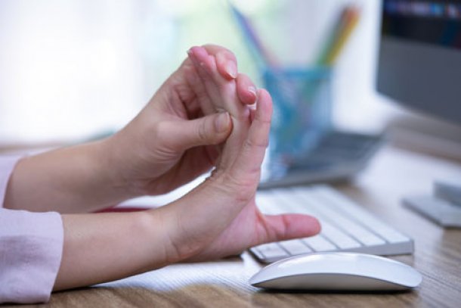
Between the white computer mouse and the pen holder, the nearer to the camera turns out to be the white computer mouse.
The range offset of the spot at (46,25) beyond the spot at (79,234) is 27.3 in.
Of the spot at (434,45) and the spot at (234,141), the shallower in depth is the spot at (234,141).
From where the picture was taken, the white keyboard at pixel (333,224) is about 37.0 in away.
